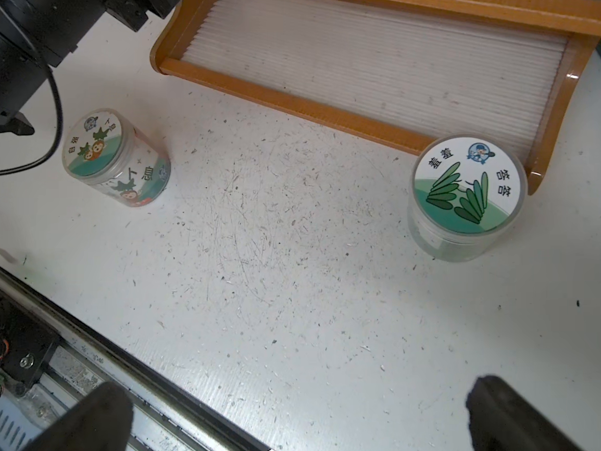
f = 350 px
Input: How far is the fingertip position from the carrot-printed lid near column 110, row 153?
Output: 0.363 m from the fingertips.
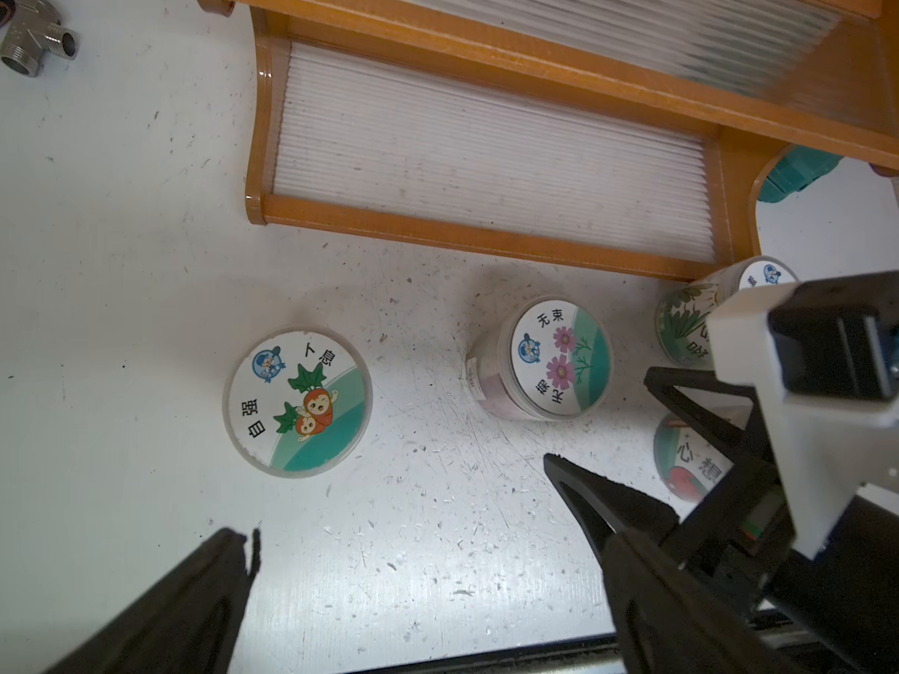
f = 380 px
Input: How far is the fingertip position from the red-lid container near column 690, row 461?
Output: 0.321 m from the fingertips.
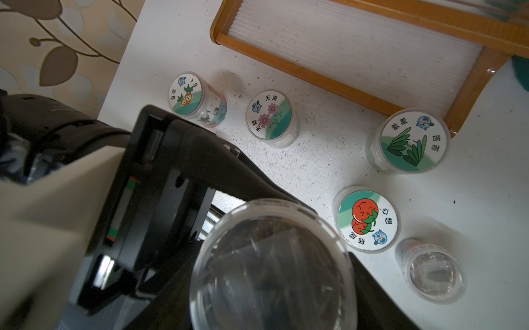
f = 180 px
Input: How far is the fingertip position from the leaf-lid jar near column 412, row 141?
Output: 0.256 m from the fingertips.
